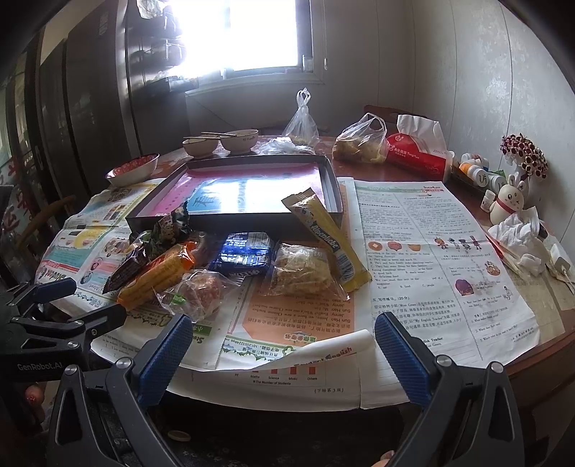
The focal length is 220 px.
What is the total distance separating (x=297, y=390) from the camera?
0.139m

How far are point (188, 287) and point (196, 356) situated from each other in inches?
2.24

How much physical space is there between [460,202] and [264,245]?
14.84 inches

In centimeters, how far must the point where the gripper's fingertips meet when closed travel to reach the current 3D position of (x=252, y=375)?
6.3

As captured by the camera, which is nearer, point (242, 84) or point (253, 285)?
point (253, 285)

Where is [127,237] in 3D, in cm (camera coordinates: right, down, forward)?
(-25.5, -2.3, 29.1)

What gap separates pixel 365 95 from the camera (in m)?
1.075

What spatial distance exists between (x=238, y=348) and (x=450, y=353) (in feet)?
0.619

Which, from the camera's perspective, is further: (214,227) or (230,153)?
(230,153)

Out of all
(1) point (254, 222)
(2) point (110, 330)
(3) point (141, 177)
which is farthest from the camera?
(3) point (141, 177)

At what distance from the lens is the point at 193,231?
0.255 metres

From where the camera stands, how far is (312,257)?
197mm

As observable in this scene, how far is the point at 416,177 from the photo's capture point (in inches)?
17.22

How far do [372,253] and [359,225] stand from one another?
0.054 meters

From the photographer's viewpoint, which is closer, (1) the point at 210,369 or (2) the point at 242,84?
(1) the point at 210,369

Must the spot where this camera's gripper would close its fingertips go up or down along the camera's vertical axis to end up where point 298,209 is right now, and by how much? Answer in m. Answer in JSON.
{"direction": "up", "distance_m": 0.079}

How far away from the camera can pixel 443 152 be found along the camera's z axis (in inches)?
15.12

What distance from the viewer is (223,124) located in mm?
1264

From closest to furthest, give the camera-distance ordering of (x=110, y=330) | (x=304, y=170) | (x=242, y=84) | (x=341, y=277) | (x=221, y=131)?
(x=110, y=330)
(x=341, y=277)
(x=304, y=170)
(x=242, y=84)
(x=221, y=131)

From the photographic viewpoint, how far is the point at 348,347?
5.50 inches

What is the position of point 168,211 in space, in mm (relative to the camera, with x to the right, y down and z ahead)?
(-190, -65, 321)

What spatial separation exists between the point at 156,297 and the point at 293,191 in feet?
0.837

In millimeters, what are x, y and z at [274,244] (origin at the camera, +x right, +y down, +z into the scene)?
(-11, -8, 236)

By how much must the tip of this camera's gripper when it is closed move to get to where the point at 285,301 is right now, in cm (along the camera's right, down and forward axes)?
(-0.1, 1.0, 7.2)

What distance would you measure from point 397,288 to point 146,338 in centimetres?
25.1

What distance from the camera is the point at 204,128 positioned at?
4.175ft

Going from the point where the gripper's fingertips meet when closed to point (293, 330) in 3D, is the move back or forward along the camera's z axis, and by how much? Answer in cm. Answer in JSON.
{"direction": "forward", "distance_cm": 4.9}
